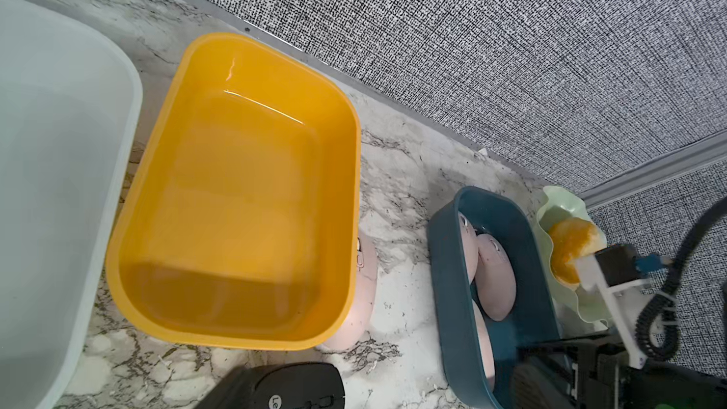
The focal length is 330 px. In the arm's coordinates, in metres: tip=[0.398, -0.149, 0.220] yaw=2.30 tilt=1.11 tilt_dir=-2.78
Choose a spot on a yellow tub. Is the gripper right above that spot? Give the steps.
Yellow tub: at (234, 245)
Going straight down, the gripper lands at: (213, 390)
Error right in the image ~ -0.006 m (measured parallel to the ground, though from here the point appears right of the landing spot)
Error up in the image ~ 0.102 m
Image right, in the arm's axes = (cos(yaw), sin(yaw)) = (cos(2.30), sin(2.30)) = (-0.666, 0.746)
Image up, in the arm's axes = (-sin(yaw), cos(yaw)) = (-0.746, -0.666)
Move = error right * image right + error up * image up = -0.006 * (-0.666, 0.746) + 0.102 * (-0.746, -0.666) = (-0.072, -0.072) m
New position = tip + move = (0.398, -0.149) + (-0.072, -0.072) = (0.326, -0.221) m
Distance to move = sqrt((-0.072)**2 + (-0.072)**2) = 0.102 m
Lined up (within 0.02 m)? 0.102 >= 0.02, so no
